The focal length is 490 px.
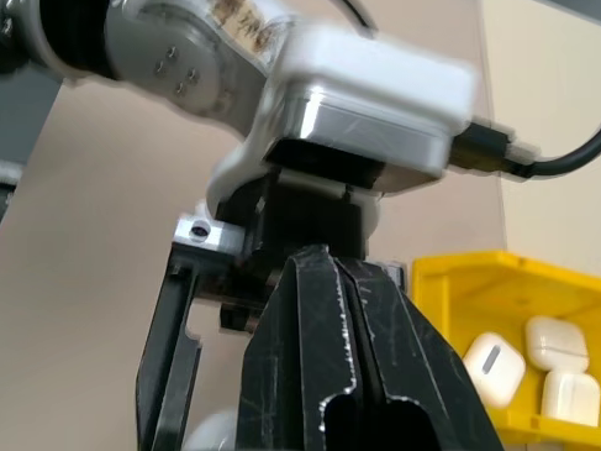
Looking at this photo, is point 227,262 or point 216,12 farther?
point 216,12

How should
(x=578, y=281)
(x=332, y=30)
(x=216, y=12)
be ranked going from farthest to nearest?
(x=578, y=281) > (x=216, y=12) > (x=332, y=30)

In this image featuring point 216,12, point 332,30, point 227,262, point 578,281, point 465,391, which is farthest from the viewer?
point 578,281

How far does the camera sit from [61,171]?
32.0 cm

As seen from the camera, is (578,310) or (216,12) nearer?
(216,12)

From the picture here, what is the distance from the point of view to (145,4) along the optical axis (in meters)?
0.202

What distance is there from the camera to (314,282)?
7.5 cm

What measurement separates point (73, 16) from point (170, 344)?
16.7cm

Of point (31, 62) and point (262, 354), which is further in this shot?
point (31, 62)

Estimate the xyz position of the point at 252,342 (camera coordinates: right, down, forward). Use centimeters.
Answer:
(-0.7, 1.7, 7.0)

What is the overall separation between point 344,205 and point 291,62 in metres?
0.045

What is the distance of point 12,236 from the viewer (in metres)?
0.293

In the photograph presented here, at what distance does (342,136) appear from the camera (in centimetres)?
11.0

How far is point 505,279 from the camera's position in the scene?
0.348 metres

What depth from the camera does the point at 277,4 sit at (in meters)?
0.210

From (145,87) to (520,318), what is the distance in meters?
0.332

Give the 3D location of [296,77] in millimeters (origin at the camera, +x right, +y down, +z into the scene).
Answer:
(-1, -33, 110)

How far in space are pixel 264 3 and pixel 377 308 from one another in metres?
0.173

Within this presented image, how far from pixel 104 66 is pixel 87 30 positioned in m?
0.017

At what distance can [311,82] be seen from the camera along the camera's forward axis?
109mm

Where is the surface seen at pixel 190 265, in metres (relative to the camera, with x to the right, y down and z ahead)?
(-0.033, 0.012, 0.147)

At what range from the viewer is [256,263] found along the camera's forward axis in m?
0.141

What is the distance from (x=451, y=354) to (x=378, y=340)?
0.036 ft
